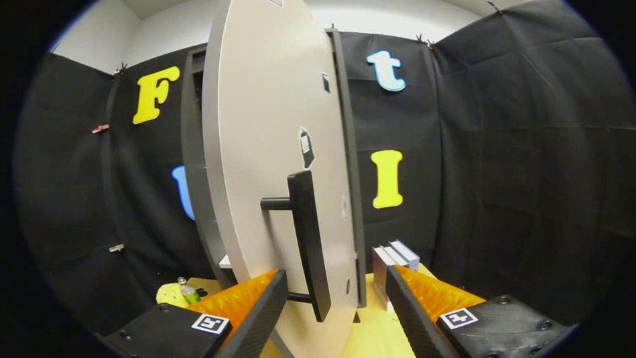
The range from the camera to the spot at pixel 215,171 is 12.3 cm.
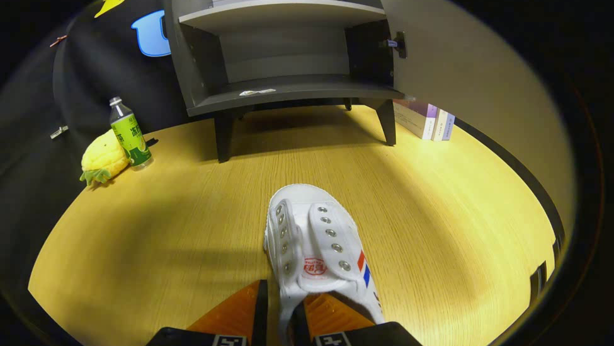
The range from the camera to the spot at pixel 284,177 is 29.9 cm.
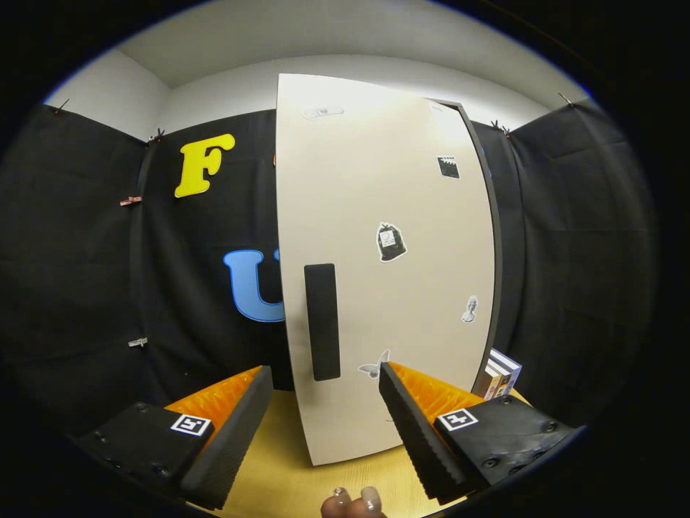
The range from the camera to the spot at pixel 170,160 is 70.3 cm.
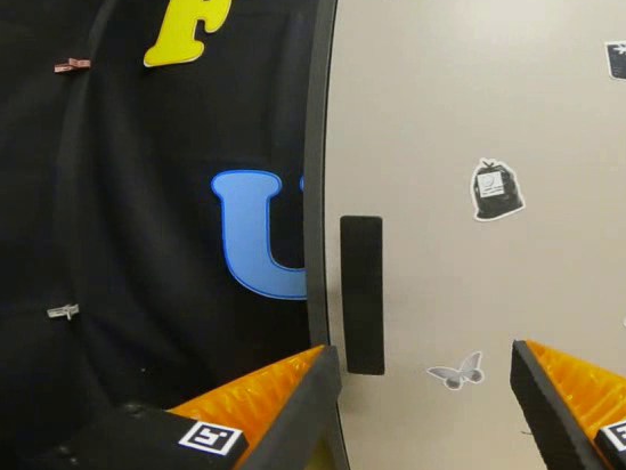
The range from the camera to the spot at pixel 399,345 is 28.7 cm.
